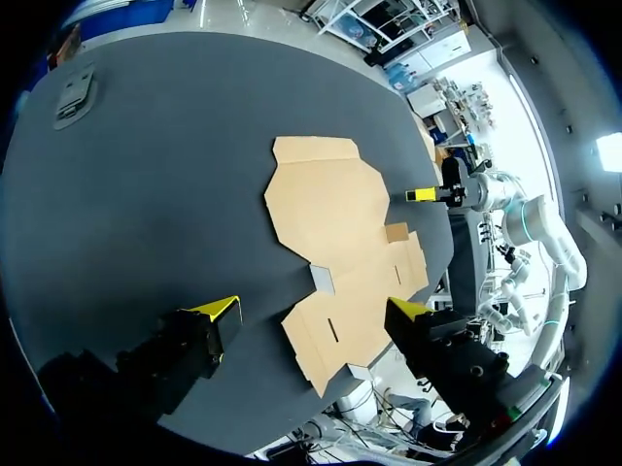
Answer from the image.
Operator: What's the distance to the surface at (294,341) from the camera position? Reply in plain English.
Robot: Around 8.3 inches.
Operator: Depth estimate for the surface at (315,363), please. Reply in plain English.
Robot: Estimated at 9.1 inches.
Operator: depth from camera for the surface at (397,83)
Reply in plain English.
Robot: About 105.2 inches from the camera.
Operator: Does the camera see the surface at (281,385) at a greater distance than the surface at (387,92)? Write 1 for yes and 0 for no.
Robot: 0
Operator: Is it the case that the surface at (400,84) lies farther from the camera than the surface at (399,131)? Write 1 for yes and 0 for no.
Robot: 1
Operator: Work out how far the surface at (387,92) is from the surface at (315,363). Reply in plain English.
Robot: Just about 31.1 inches.
